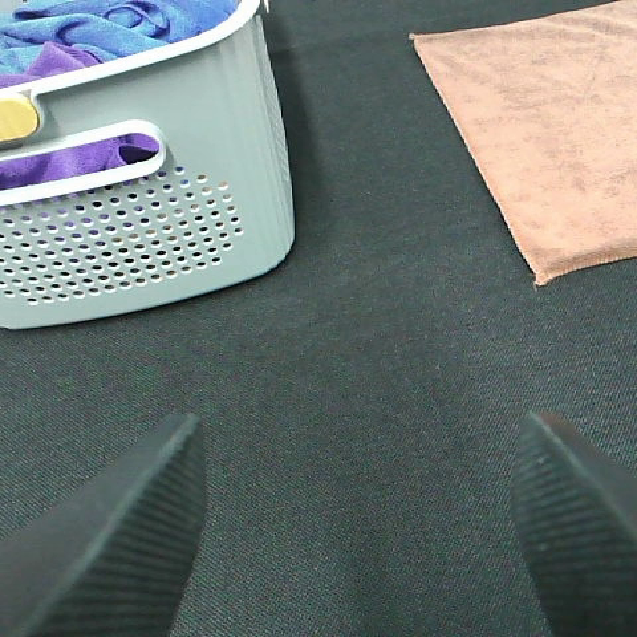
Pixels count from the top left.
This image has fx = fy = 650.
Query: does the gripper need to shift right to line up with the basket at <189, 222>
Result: No.
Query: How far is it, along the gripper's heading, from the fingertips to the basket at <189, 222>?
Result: Roughly 30.0 cm.
